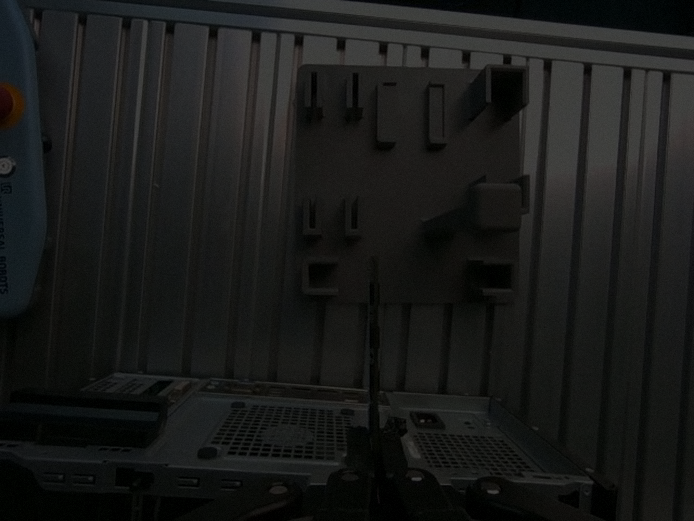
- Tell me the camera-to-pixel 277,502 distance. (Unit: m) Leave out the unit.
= 0.096
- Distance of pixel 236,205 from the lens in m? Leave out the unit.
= 0.392
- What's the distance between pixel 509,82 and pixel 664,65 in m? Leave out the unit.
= 0.171
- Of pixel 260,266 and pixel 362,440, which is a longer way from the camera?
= pixel 260,266
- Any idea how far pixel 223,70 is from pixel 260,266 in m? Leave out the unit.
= 0.184
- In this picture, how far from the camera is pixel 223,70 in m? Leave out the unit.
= 0.393
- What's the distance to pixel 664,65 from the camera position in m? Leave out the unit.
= 0.413
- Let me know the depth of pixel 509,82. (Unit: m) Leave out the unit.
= 0.376
